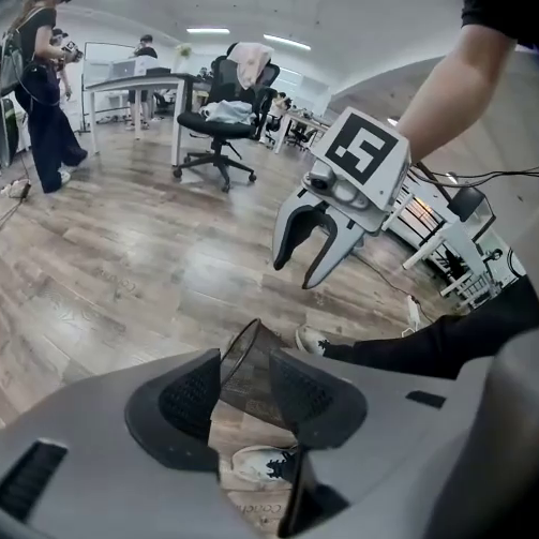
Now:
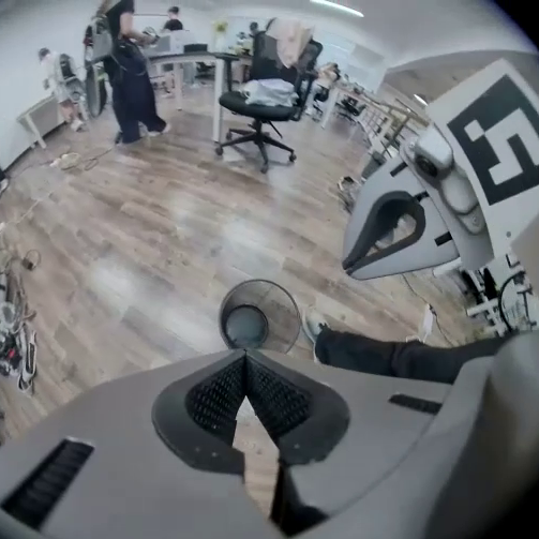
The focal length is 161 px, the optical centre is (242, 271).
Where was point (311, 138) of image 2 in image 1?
[267, 163]
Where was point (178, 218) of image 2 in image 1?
[130, 241]
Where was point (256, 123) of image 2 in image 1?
[215, 144]
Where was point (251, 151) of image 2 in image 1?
[210, 173]
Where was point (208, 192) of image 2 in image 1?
[165, 212]
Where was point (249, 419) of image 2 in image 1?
[262, 484]
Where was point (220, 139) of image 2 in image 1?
[178, 163]
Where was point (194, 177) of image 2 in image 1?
[149, 198]
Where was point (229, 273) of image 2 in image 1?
[197, 301]
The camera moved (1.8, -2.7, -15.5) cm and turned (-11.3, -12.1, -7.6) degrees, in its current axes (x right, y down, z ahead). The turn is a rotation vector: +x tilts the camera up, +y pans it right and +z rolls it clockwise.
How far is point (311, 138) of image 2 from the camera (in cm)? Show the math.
Match in image 1: (267, 163)
Lens distortion: too large to triangulate
Depth by eye ≈ 161.7 cm
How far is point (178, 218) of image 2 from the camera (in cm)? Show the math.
Match in image 1: (130, 241)
Lens distortion: too large to triangulate
Depth by eye ≈ 84.9 cm
